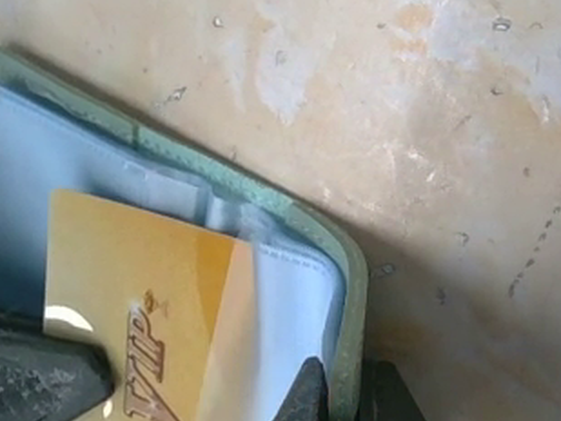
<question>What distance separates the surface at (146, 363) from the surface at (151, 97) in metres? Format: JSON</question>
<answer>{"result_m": 0.059}</answer>
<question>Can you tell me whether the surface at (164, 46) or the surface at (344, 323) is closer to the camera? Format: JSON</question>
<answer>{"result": "surface at (344, 323)"}</answer>
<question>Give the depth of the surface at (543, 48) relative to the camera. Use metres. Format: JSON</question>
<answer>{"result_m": 0.117}</answer>
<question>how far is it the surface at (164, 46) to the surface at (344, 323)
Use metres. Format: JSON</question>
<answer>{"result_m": 0.072}</answer>
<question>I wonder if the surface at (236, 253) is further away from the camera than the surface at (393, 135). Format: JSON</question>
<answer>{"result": true}</answer>
